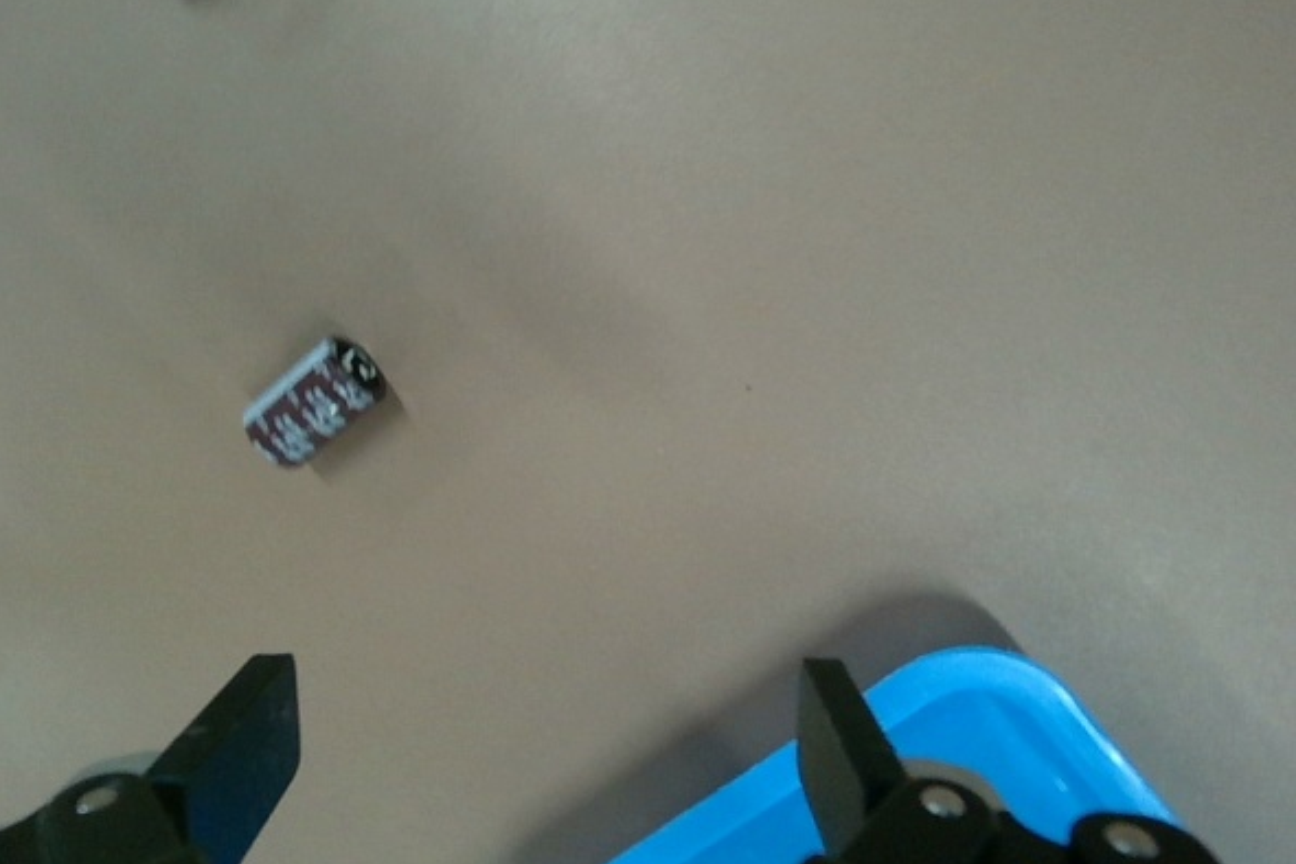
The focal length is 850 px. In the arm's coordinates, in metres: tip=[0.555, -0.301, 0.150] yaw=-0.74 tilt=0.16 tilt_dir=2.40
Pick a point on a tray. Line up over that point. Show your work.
Tray: at (990, 766)
Going straight down, the gripper lands at: (642, 510)
Offset right in the image ≈ 0.125 m
Offset up in the image ≈ -0.091 m
Image right, in the arm's axes = (cos(yaw), sin(yaw)) = (cos(-0.74), sin(-0.74)) = (0.738, -0.674)
Image up, in the arm's axes = (-sin(yaw), cos(yaw)) = (0.674, 0.738)
Move = offset right × image right + offset up × image up = 0.125 × (0.738, -0.674) + (-0.091) × (0.674, 0.738) = (0.031, -0.151) m
Goal = tip + move = (0.555, -0.301) + (0.031, -0.151) = (0.586, -0.452) m
Distance to move = √(0.031² + (-0.151)²) = 0.154 m
Lined up before the move (within 0.02 m)? 0.154 ≥ 0.02, so no
